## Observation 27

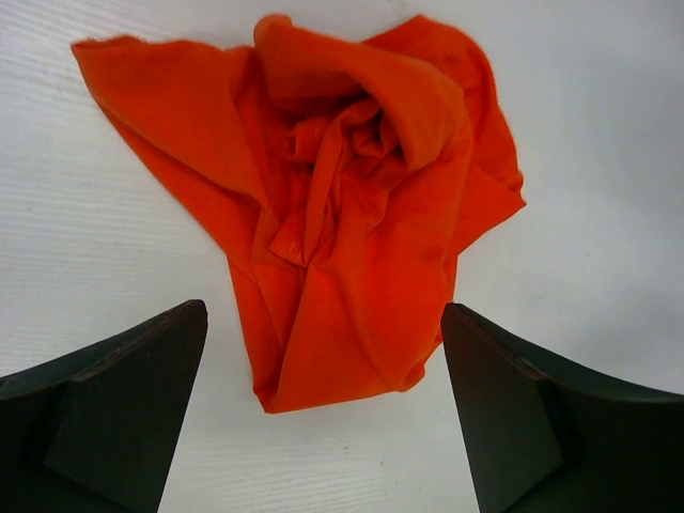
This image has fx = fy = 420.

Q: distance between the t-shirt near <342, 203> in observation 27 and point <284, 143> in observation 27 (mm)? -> 46 mm.
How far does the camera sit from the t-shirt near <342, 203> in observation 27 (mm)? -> 230 mm.
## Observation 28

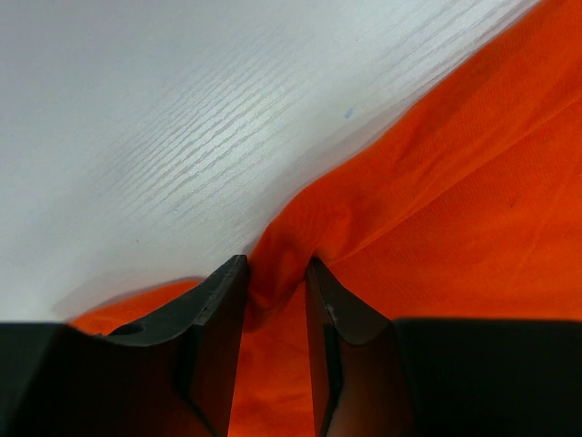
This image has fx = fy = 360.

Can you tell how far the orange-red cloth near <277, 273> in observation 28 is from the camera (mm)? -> 147 mm.
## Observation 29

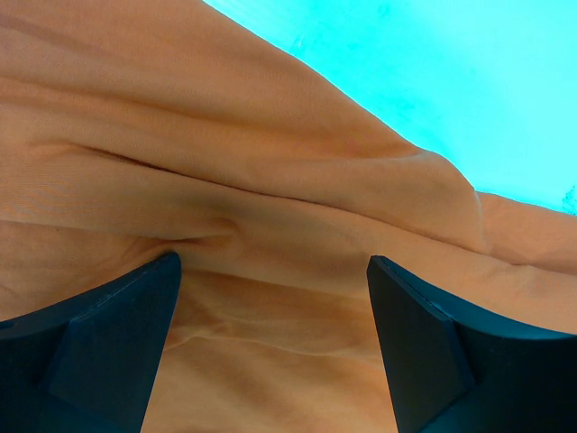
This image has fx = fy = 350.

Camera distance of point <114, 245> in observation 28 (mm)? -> 154 mm.
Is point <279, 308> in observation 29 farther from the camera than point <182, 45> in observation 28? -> Yep.
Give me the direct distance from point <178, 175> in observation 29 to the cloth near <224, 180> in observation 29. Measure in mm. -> 18 mm.
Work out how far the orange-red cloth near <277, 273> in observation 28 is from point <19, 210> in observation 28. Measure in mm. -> 115 mm.
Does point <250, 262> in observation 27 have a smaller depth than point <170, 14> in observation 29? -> Nope.
